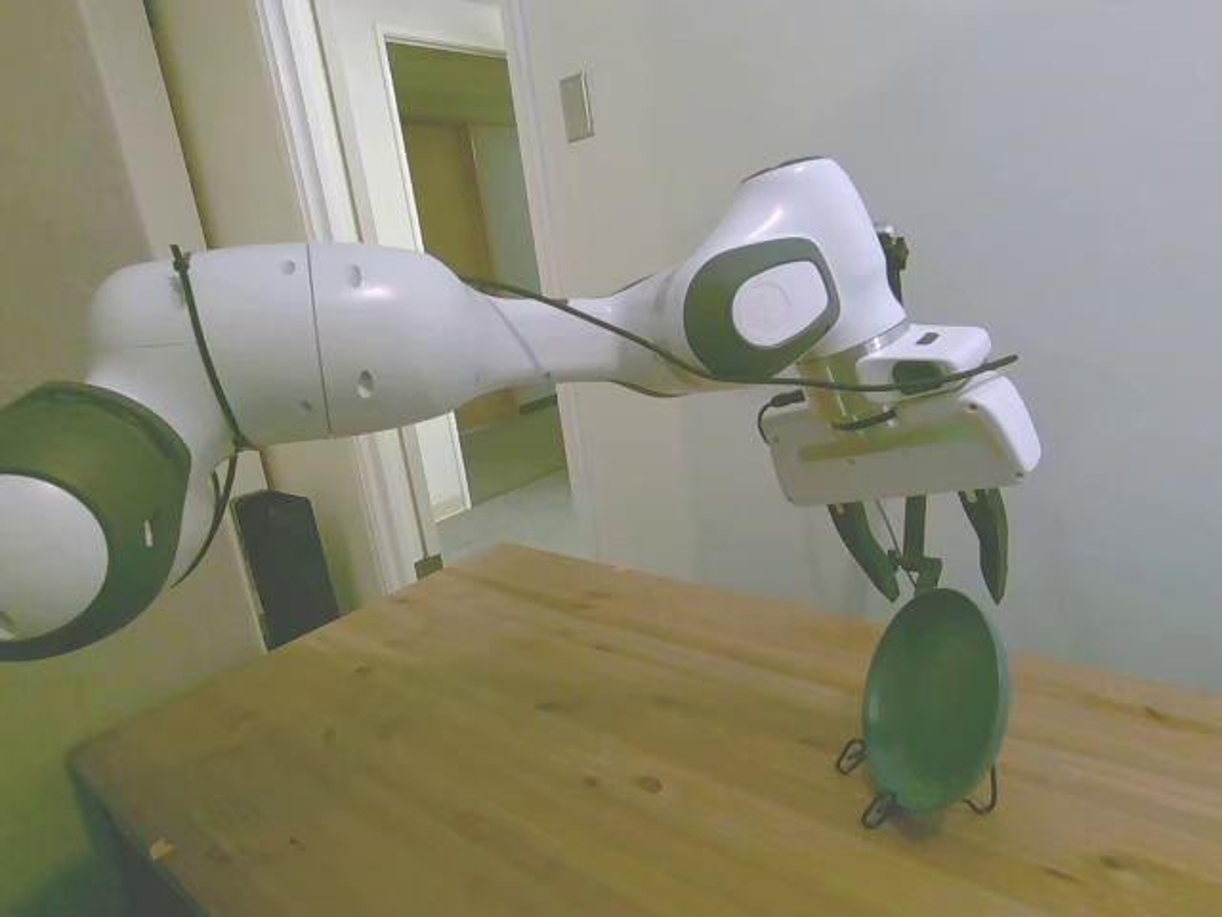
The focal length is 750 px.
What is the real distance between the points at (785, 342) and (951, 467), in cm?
15.8
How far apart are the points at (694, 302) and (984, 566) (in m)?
0.292
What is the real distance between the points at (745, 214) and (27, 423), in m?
0.402
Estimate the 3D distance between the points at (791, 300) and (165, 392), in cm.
35.0
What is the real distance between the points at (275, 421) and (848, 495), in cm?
41.5
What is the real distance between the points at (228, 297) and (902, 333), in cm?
41.4
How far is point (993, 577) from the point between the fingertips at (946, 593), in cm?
5.2
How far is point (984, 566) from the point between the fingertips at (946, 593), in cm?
5.4
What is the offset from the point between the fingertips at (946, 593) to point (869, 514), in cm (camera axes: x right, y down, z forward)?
-5.4, -6.0, 1.9
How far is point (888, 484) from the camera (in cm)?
55.8
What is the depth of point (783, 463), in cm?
61.7
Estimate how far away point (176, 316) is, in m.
0.360
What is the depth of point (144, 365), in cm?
35.8
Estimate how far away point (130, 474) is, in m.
0.324
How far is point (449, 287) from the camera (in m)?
0.420
